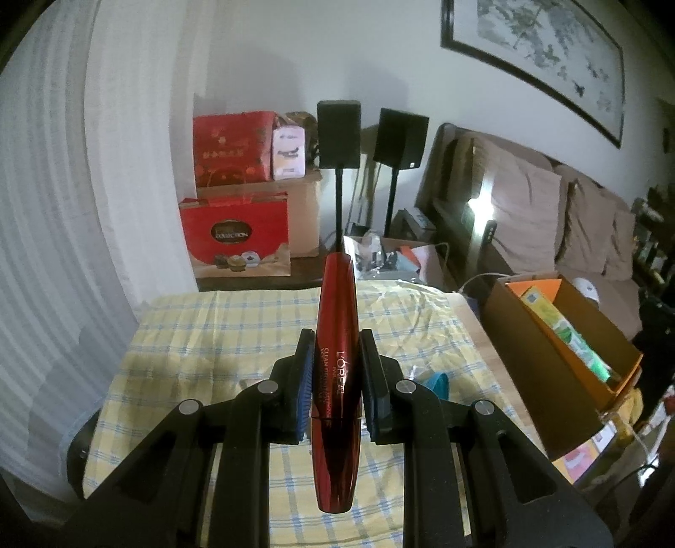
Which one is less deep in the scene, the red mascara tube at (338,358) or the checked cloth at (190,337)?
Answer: The red mascara tube.
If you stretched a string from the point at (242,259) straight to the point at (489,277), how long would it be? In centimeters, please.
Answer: 67.7 cm.
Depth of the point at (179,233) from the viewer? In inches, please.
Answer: 21.2 in.
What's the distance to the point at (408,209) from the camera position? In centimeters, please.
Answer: 115.9 cm.
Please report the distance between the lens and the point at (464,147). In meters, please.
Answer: 0.882 m.
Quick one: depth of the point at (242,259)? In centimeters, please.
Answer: 72.3 cm.
